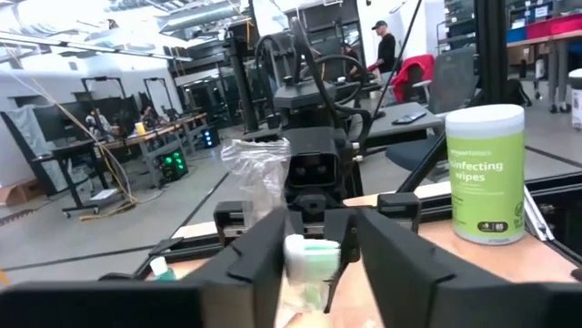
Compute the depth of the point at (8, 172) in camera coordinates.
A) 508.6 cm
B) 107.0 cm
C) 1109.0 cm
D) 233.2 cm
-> A
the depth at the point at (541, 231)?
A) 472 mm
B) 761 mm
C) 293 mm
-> A
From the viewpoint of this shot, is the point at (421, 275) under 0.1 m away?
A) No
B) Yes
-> B
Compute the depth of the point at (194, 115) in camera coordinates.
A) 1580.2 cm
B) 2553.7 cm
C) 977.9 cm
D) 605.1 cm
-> D
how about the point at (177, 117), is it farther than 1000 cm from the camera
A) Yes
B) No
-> B
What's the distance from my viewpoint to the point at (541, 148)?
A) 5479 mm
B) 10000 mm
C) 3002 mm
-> C
